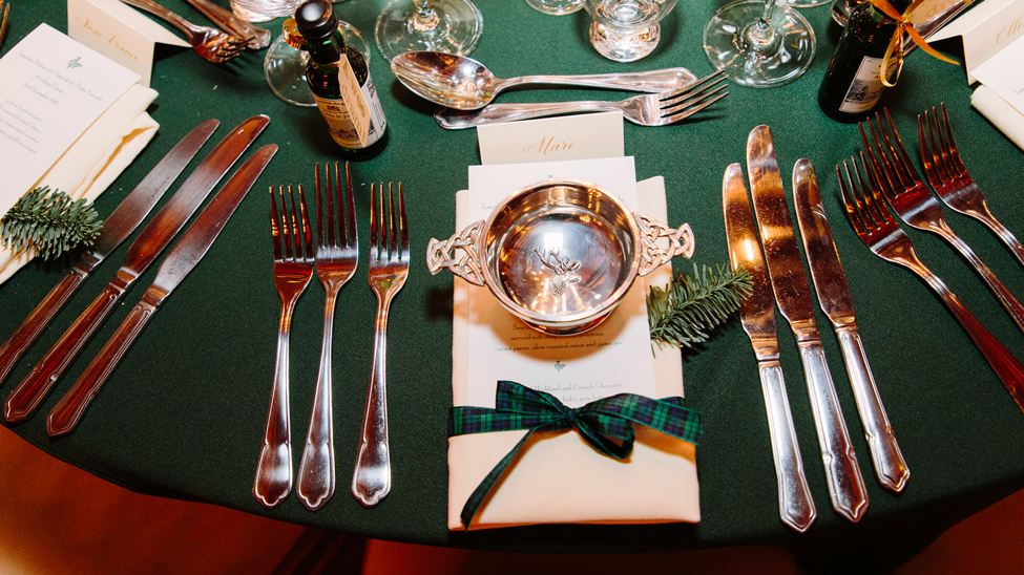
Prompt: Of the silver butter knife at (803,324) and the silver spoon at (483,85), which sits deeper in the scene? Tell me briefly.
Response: The silver spoon, by depth.

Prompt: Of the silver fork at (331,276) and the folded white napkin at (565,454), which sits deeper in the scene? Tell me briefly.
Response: The silver fork, by depth.

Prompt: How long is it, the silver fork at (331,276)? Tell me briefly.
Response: I make the silver fork at (331,276) about 20.3 centimetres.

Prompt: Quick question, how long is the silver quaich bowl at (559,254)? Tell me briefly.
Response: Around 14.1 centimetres, longest side.

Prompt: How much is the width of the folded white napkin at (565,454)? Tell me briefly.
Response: Probably around 13.9 centimetres.

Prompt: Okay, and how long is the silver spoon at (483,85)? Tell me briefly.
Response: Probably 19.9 centimetres.

